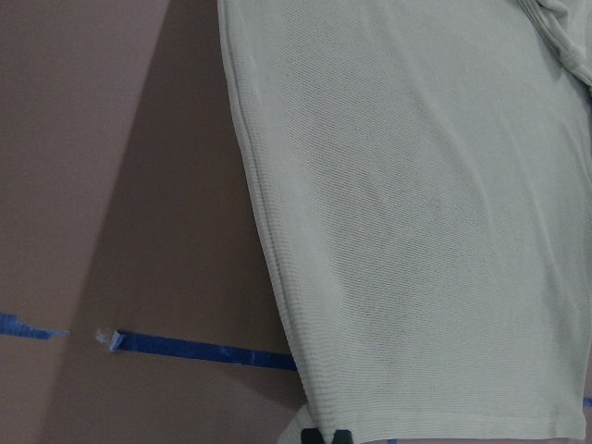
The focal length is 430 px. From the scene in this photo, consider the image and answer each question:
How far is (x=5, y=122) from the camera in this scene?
21.2 centimetres

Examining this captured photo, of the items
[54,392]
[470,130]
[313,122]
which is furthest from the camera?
[470,130]

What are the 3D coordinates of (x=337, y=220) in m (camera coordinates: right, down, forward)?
(0.030, -0.003, 0.317)

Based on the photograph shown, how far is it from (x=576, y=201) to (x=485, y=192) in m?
0.169

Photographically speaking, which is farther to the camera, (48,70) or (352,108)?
(352,108)

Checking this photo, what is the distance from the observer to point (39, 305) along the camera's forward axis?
21.7 cm

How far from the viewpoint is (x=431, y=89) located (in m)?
0.376

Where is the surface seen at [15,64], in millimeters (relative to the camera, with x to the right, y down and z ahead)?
(-141, -80, 214)

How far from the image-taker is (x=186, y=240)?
25.6 centimetres

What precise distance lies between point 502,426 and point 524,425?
3.6cm

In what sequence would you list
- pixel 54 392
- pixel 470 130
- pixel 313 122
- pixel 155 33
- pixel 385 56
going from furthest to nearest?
1. pixel 470 130
2. pixel 385 56
3. pixel 313 122
4. pixel 155 33
5. pixel 54 392

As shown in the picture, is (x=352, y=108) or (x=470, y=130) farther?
(x=470, y=130)

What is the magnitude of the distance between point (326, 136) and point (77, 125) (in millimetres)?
163

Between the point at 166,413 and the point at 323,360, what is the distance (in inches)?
4.94

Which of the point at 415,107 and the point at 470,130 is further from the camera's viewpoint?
the point at 470,130

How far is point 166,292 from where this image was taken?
248mm

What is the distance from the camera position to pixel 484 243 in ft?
1.333

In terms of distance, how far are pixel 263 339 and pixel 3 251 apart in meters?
0.153

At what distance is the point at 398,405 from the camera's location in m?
0.320

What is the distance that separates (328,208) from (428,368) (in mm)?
155

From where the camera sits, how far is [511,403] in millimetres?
397

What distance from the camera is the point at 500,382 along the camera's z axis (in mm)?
393

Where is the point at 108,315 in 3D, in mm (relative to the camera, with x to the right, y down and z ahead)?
(-102, 49, 233)
